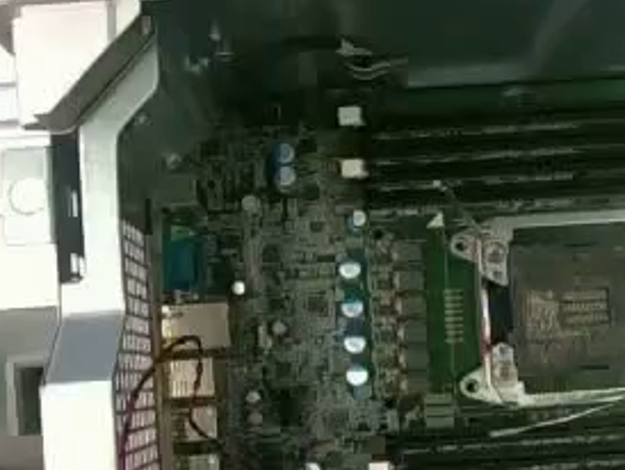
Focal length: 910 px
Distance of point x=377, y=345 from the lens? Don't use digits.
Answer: Thirty-five centimetres
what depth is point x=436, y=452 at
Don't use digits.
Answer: Thirty-five centimetres
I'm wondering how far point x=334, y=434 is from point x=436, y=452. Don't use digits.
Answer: Four centimetres
